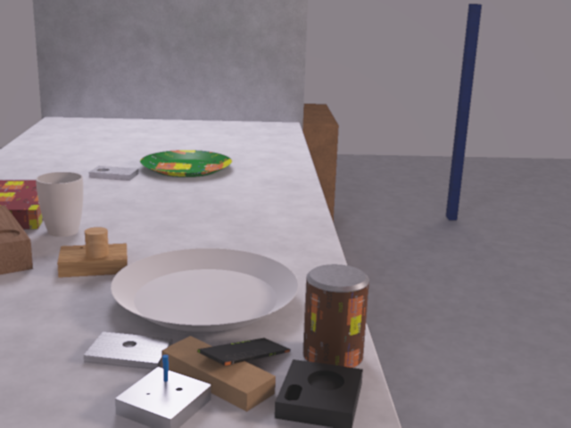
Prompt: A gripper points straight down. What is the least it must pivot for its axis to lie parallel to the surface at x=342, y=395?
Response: About 90°

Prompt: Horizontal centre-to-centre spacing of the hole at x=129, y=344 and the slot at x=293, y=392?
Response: About 22.8 cm

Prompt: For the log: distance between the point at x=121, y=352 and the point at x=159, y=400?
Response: About 13.0 cm

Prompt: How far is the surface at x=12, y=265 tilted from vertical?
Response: About 0°

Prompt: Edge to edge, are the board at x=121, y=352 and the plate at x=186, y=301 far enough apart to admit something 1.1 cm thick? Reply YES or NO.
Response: YES

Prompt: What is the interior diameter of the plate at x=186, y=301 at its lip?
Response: About 25.9 cm

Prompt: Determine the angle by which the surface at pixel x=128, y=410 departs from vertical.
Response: About 0°

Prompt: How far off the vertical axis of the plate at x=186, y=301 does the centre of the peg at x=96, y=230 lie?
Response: About 20.4 cm

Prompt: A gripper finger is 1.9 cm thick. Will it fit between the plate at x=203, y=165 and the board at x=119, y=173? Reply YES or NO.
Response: NO

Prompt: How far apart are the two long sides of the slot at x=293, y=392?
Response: About 1.6 cm

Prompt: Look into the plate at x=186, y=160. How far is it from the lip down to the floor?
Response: About 1.6 cm

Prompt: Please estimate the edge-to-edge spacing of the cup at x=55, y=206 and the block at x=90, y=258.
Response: About 10.0 cm

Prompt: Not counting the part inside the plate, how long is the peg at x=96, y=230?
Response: About 3.8 cm

